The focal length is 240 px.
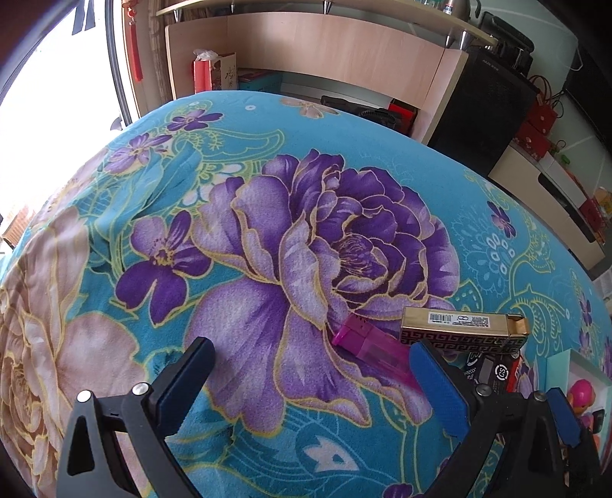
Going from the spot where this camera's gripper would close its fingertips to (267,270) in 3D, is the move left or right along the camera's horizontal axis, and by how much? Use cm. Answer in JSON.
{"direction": "left", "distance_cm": 2.4}

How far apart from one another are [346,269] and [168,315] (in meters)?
0.108

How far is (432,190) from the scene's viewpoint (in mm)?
192

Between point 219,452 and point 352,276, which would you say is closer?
point 219,452

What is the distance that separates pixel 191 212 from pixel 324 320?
4.44 inches

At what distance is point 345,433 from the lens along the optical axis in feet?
0.315

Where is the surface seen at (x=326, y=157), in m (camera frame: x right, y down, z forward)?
(0.015, -0.101, 0.193)

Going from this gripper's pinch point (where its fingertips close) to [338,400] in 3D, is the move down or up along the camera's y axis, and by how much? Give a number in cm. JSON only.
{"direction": "down", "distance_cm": 3.1}

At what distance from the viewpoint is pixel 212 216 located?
144 mm

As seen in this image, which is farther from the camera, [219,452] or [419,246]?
[419,246]

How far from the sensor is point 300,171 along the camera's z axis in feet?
0.584

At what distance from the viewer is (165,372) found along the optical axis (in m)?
0.074

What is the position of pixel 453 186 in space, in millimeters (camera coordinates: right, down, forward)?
(149, -87, 200)

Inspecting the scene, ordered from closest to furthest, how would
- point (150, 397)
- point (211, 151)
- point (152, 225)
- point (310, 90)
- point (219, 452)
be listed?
point (150, 397), point (219, 452), point (152, 225), point (211, 151), point (310, 90)

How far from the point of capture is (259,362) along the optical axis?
4.27 inches

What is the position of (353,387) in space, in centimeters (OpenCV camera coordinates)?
(2.2, 6.0, 10.9)

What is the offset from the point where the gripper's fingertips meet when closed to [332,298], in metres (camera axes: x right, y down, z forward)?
(0.012, -0.019, 0.001)

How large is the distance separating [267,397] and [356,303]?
2.79 inches

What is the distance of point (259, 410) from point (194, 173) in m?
0.174

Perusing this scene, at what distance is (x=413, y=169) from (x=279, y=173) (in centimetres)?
13.3

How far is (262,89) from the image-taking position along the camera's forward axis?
1.072m

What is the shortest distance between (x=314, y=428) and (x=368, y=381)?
3.7cm

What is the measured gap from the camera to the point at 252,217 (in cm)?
14.9

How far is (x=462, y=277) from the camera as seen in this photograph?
0.492 ft

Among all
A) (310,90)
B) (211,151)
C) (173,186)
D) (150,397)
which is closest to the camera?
(150,397)

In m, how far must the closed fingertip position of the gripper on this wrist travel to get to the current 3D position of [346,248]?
0.057

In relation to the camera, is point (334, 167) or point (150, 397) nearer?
point (150, 397)
